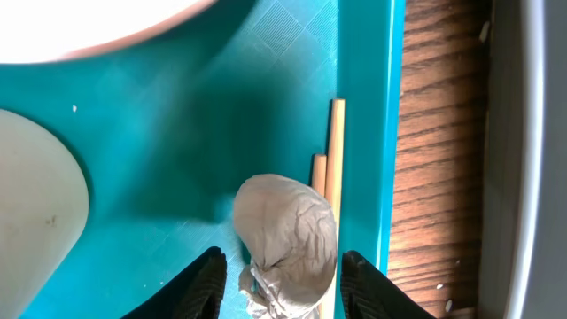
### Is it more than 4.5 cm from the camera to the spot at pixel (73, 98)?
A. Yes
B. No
A.

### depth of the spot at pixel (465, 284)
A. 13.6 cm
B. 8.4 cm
A.

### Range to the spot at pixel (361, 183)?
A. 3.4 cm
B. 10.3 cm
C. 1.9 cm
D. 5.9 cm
B.

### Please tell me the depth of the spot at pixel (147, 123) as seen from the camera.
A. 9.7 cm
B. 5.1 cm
A.

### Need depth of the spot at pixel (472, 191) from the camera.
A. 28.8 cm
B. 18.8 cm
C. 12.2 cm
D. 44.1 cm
C.

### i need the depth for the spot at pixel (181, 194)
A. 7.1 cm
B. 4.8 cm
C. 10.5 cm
C.

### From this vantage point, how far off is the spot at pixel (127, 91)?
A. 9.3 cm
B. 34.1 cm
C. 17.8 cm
A.

